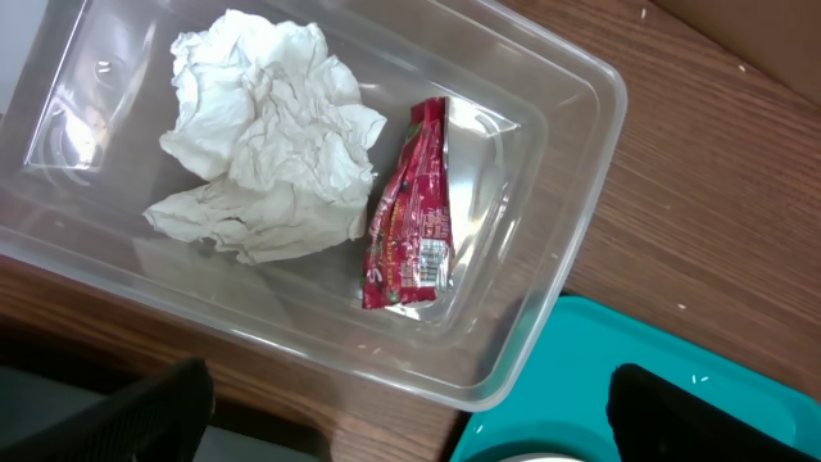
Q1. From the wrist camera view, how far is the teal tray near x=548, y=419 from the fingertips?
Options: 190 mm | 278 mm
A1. 278 mm

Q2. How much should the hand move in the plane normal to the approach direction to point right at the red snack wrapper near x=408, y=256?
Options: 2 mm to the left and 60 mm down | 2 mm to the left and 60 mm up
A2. 2 mm to the left and 60 mm down

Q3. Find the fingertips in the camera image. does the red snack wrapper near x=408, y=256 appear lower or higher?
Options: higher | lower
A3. higher

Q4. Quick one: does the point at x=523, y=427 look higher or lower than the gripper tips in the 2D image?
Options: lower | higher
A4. lower

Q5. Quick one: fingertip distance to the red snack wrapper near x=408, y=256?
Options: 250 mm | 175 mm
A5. 175 mm

